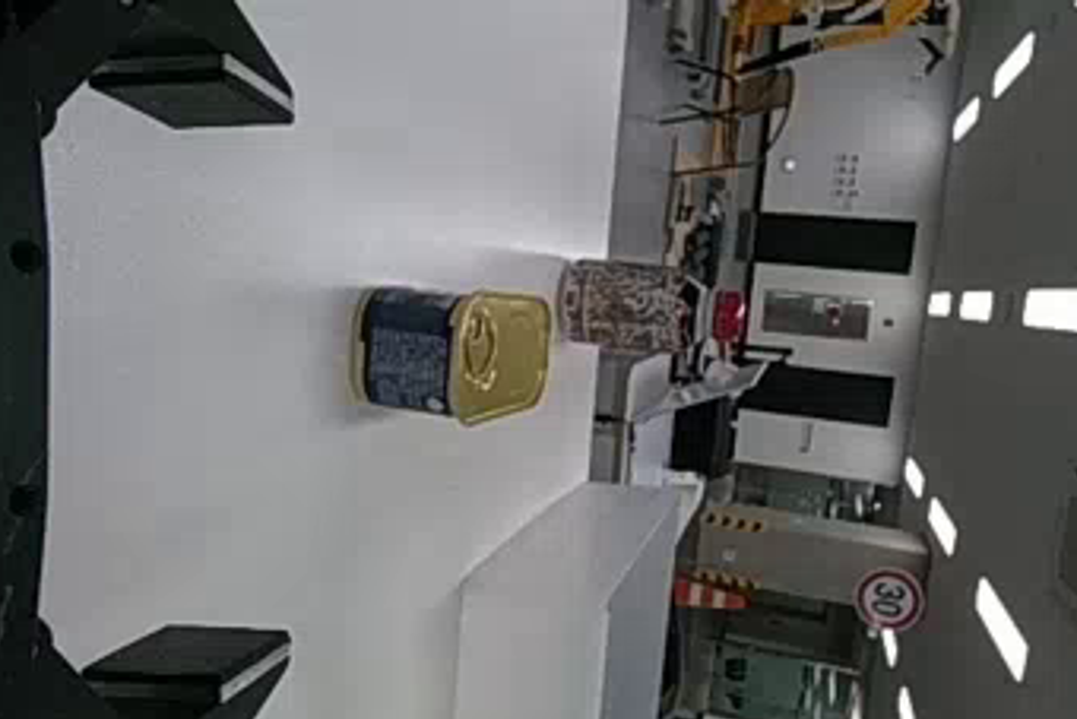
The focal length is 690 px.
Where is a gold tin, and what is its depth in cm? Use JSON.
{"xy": [498, 321], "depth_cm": 30.5}
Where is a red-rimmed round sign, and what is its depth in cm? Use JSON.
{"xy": [891, 600], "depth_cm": 465.2}
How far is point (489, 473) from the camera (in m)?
0.43
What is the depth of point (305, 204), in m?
0.25
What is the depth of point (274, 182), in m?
0.23
